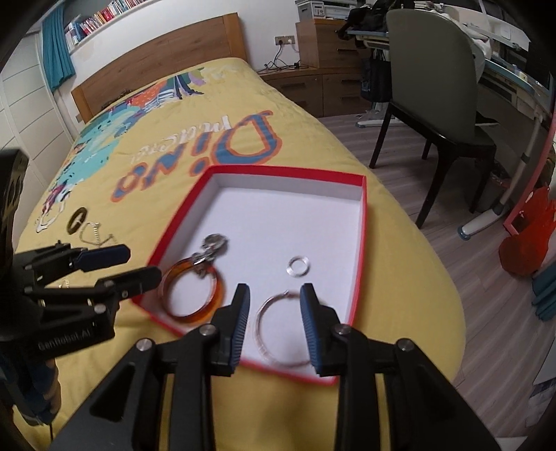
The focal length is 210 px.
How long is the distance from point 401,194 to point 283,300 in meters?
0.967

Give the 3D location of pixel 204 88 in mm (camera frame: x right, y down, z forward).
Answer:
(-360, -743, 868)

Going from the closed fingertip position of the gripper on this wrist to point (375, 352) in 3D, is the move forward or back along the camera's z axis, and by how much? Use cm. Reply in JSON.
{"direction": "back", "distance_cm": 6.4}

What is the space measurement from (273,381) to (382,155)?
1.295m

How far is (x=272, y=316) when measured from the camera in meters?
0.184

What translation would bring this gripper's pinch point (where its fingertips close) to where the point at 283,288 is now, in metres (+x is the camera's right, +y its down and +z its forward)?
(0.007, 0.016, 0.069)

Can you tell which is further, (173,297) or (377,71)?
(377,71)

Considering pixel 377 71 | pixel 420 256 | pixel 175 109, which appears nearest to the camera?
pixel 420 256

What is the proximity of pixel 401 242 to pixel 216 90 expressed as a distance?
98.3 cm

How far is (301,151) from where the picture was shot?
0.344 m

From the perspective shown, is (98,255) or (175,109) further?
(175,109)

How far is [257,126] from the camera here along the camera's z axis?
419mm

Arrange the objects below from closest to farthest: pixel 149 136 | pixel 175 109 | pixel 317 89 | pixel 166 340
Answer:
pixel 166 340
pixel 149 136
pixel 175 109
pixel 317 89

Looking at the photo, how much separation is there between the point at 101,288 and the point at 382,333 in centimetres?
21.5

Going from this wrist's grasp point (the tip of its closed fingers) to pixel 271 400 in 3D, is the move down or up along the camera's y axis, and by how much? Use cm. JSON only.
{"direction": "down", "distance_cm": 9.9}

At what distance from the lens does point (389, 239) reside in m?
0.217

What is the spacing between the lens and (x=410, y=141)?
1182 mm

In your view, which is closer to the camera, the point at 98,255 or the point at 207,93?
the point at 98,255

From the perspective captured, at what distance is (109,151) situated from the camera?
0.562 m

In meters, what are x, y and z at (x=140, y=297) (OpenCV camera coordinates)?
(-0.142, 0.068, 0.186)

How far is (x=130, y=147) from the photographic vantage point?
52.5 centimetres

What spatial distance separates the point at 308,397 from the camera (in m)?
0.132

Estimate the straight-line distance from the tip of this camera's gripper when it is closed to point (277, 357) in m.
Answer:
0.076

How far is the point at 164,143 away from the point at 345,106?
1538mm

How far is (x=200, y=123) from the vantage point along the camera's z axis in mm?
502

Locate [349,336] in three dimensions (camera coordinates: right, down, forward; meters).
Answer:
(0.029, 0.040, 0.073)

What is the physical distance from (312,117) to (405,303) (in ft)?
1.560
